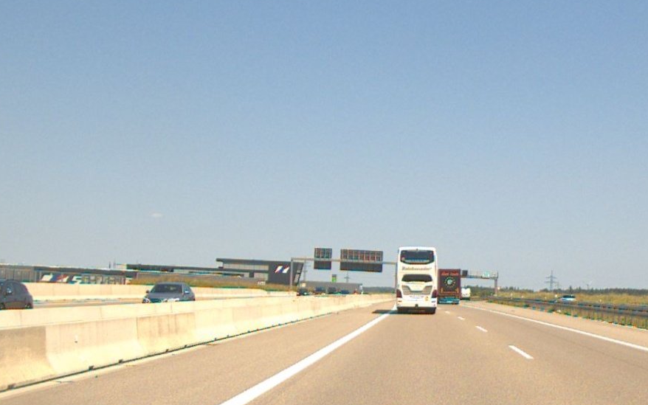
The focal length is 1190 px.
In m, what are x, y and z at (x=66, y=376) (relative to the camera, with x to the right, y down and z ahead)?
(-4.12, 2.68, 19.54)

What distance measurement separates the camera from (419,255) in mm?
72473

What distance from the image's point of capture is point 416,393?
56.3 feet

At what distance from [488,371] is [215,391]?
6.56 metres

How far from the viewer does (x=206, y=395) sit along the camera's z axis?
16843 millimetres

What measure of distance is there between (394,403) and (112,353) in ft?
27.5

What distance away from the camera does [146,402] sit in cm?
1569

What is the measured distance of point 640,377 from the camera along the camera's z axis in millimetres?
20724

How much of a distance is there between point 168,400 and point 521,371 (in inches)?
331

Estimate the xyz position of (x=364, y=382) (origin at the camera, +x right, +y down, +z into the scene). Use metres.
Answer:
(0.66, 2.78, 19.25)

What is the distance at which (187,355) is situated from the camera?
2581 cm

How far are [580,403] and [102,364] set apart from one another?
31.0 feet

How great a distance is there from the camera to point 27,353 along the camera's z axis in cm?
1824

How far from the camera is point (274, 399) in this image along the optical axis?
16.2m

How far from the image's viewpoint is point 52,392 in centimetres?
1715

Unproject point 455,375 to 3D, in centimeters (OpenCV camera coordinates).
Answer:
(237, 296, 2126)
